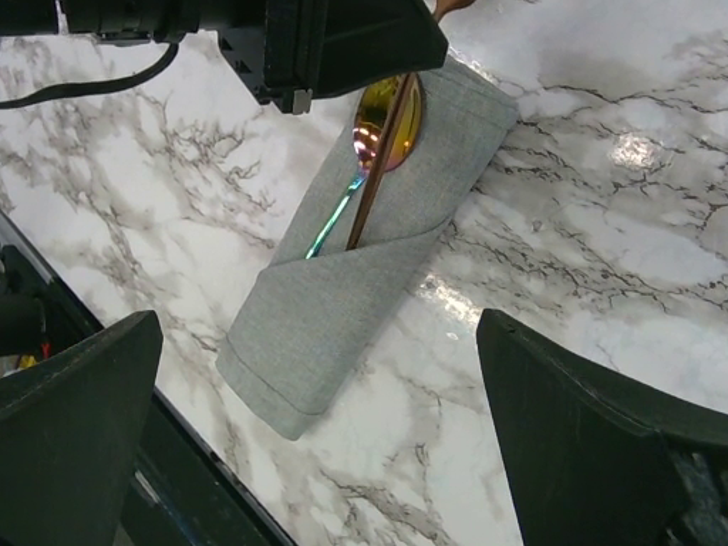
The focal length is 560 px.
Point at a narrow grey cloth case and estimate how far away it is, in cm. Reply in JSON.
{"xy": [304, 324], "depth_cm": 35.0}
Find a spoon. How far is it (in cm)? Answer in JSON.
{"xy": [378, 97], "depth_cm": 30.1}
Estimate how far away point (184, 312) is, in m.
0.451
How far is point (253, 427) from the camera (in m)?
0.411
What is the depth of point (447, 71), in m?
0.287
